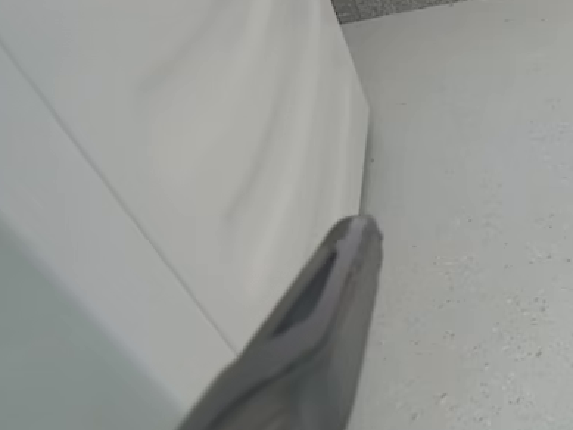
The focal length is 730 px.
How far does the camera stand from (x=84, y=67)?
0.352 metres

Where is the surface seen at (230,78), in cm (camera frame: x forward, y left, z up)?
(49.5, 3.5, 8.9)

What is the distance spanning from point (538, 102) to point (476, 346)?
1.025 ft

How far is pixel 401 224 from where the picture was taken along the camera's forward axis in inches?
28.35

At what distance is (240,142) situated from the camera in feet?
1.632

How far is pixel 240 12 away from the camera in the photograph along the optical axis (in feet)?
1.699

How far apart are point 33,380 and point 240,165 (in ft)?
0.576

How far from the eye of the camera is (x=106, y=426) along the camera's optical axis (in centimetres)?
40.3

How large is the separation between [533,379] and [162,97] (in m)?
0.352

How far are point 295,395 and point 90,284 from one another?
26.6 centimetres

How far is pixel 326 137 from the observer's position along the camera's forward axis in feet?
2.194

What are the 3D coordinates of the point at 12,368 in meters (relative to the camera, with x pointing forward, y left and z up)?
(0.369, 0.113, -0.064)

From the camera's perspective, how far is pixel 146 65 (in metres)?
0.400

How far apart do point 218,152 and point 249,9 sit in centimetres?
12.7

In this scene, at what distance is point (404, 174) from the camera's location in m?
0.765

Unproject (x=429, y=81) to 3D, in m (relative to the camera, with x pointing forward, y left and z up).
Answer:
(0.859, -0.165, 0.160)

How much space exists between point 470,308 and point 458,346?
0.039 metres

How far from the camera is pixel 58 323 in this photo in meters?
0.341
